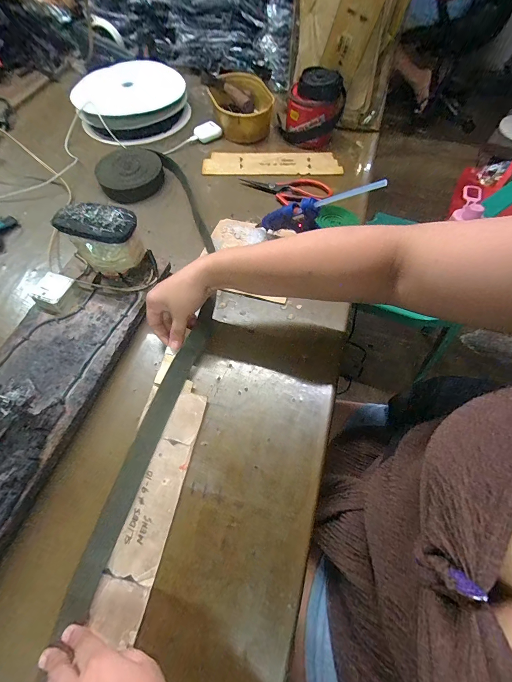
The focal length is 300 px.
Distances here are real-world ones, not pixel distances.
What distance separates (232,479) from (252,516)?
4.4 centimetres

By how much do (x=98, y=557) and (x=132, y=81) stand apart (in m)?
0.93

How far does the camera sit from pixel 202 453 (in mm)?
366

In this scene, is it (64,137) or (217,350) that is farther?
(64,137)

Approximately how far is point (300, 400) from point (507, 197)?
33.64 inches

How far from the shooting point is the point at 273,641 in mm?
287

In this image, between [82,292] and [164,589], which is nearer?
[164,589]

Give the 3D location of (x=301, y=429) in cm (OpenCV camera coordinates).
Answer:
(5.7, 11.1, 38.0)

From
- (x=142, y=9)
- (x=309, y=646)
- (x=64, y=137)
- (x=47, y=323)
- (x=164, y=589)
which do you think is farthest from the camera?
(x=142, y=9)

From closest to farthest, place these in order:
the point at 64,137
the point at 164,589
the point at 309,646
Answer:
the point at 164,589 → the point at 309,646 → the point at 64,137

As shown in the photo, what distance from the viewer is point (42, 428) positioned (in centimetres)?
34.1

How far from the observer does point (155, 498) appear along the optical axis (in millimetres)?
340

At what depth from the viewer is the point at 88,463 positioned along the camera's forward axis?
0.35 metres

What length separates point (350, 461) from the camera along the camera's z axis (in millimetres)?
439

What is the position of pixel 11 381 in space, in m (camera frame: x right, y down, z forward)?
(-0.303, 0.050, 0.378)

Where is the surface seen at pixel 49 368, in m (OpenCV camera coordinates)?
(-0.263, 0.035, 0.388)

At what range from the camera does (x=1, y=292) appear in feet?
1.59

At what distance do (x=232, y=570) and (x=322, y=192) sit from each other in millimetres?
620

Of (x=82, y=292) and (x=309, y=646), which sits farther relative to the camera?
(x=82, y=292)

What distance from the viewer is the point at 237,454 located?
0.37 meters

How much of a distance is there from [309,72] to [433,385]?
2.115ft

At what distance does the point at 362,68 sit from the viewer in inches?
24.39

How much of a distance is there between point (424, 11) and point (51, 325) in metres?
2.26
